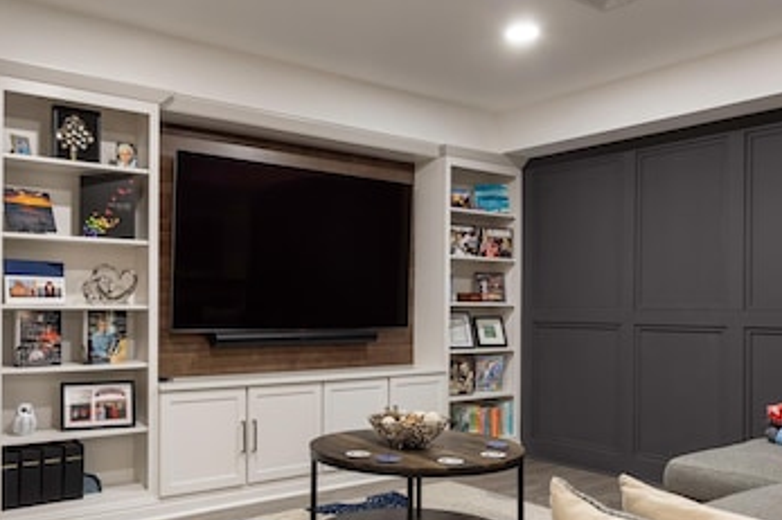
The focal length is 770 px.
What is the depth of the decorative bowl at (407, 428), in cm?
327.5
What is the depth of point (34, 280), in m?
3.768
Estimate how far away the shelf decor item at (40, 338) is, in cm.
384.2
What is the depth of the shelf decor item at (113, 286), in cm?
411.3
